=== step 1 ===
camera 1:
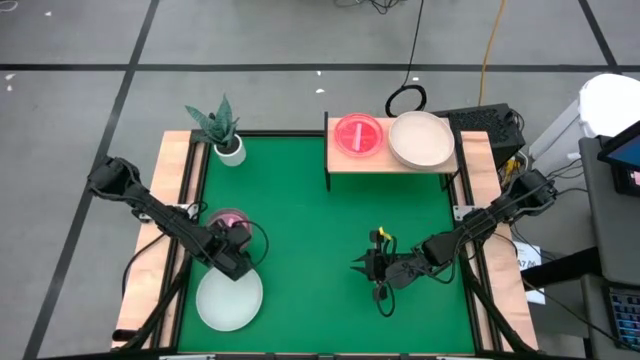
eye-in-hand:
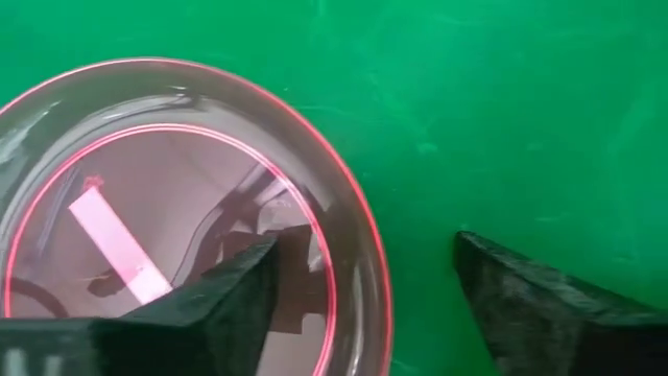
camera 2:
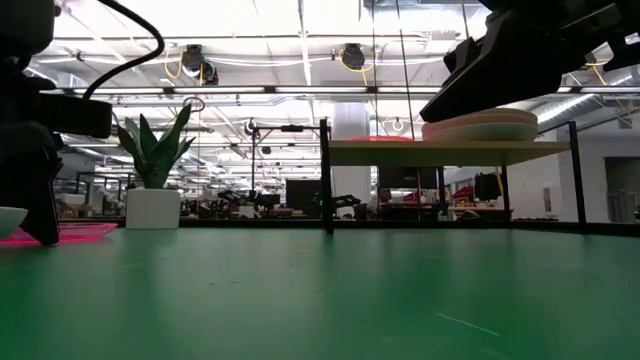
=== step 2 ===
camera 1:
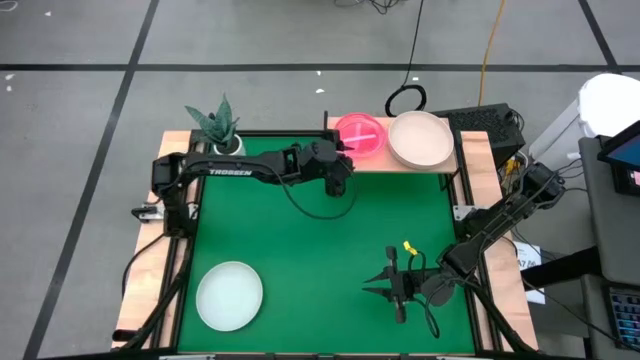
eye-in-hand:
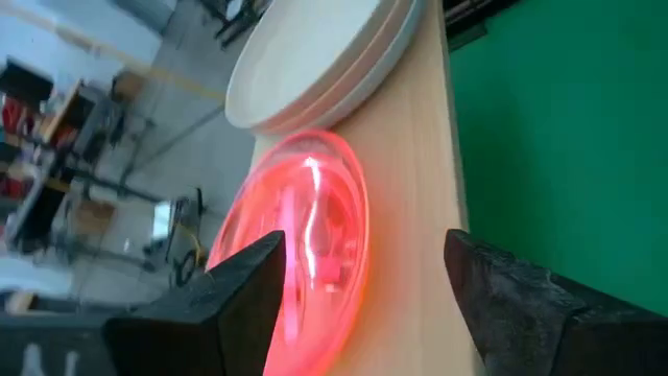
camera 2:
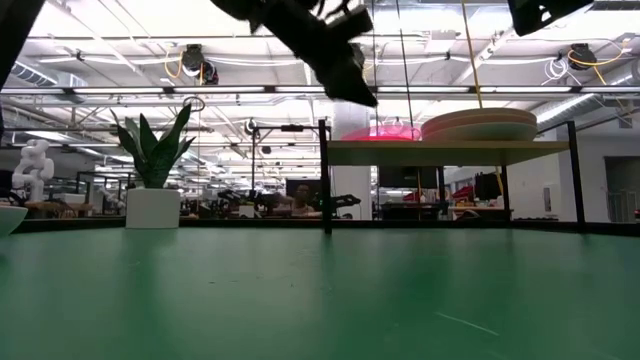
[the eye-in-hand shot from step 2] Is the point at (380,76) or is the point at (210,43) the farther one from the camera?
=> The point at (210,43)
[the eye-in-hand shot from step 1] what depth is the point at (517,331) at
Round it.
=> Approximately 7 centimetres
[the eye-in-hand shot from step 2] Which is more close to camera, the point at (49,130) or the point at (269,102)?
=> The point at (269,102)
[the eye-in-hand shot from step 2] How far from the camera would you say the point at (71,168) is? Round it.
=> Approximately 205 centimetres
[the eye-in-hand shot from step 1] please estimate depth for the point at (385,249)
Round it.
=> Approximately 12 centimetres
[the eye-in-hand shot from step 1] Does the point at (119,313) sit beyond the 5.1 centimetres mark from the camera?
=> Yes
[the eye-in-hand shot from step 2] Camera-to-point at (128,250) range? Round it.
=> Approximately 285 centimetres
